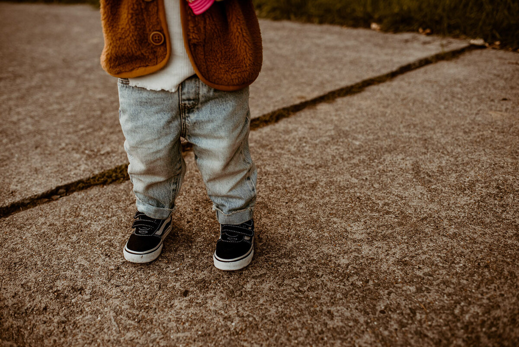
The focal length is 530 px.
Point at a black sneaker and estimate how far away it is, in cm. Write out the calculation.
Location: (146, 238)
Opposite edges: (131, 261), (169, 214)
Span in the image = √((169 − 131)² + (261 − 214)²) = 60 px
True span ≈ 10.3 cm
Depth = focal length × true span ÷ span in the image = 530 × 10.3 ÷ 60 = 91.0 cm
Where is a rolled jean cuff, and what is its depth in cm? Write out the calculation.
Location: (234, 216)
Opposite edges: (216, 217), (252, 215)
Span in the image = √((252 − 216)² + (217 − 215)²) = 36 px
True span ≈ 6.1 cm
Depth = focal length × true span ÷ span in the image = 530 × 6.1 ÷ 36 = 89.8 cm
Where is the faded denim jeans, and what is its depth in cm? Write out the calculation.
Location: (206, 139)
Opposite edges: (117, 85), (255, 199)
Span in the image = √((255 − 117)² + (199 − 85)²) = 179 px
True span ≈ 27.7 cm
Depth = focal length × true span ÷ span in the image = 530 × 27.7 ÷ 179 = 82.0 cm
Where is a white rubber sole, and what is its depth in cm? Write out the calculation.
Location: (146, 254)
Opposite edges: (127, 260), (171, 231)
Span in the image = √((171 − 127)² + (260 − 231)²) = 53 px
True span ≈ 8.7 cm
Depth = focal length × true span ÷ span in the image = 530 × 8.7 ÷ 53 = 87.0 cm
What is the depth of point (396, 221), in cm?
95.0
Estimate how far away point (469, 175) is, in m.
1.05
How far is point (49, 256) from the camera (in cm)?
91.6
